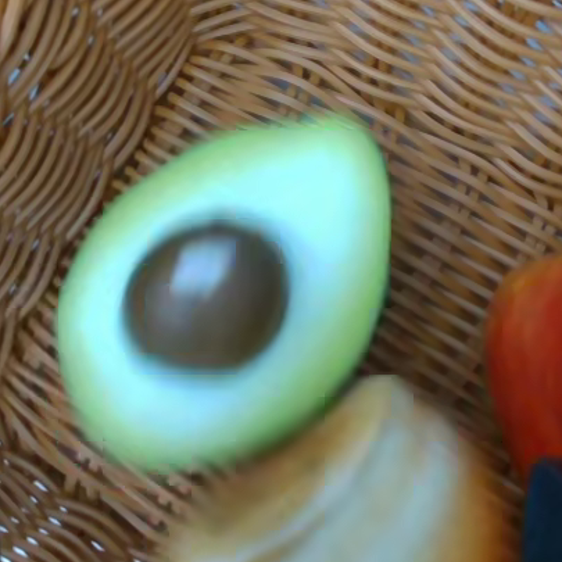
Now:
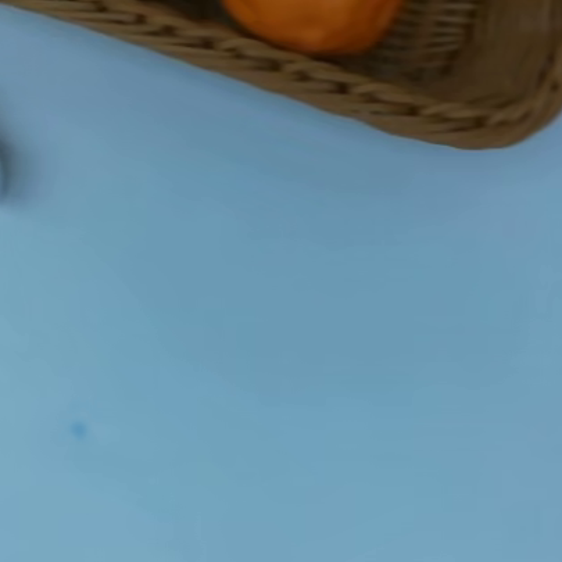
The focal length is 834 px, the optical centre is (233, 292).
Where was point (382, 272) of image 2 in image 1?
out of view
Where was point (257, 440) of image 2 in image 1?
out of view
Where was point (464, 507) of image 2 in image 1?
out of view
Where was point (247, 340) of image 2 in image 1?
out of view
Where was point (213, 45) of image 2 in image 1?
out of view
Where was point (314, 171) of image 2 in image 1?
out of view
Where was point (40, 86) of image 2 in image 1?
out of view
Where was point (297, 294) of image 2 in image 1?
out of view
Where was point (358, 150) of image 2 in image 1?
out of view
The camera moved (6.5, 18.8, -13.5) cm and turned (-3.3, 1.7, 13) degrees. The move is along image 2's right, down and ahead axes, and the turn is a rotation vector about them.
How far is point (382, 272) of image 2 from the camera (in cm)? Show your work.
Same point in image 1: out of view, so can't triangulate
Depth by eye ≈ 36.3 cm
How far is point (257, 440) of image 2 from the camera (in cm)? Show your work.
Same point in image 1: out of view, so can't triangulate
Depth by eye ≈ 36.2 cm
